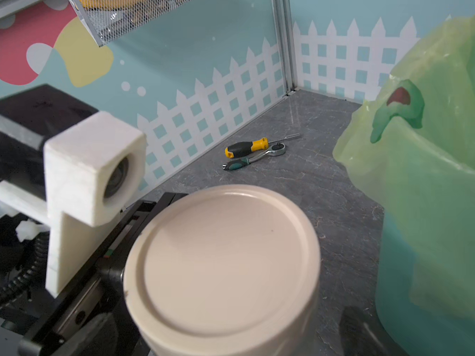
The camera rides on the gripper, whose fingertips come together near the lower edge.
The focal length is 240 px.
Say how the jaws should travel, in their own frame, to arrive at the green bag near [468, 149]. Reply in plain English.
The fingertips will meet the green bag near [468, 149] after a gripper-frame move of 157 millimeters to the right, 46 millimeters up and 87 millimeters forward.

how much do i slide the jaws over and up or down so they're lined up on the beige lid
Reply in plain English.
1 millimeter to the left and 24 millimeters up should do it.

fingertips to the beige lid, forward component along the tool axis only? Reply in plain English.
Estimated 6 millimeters.

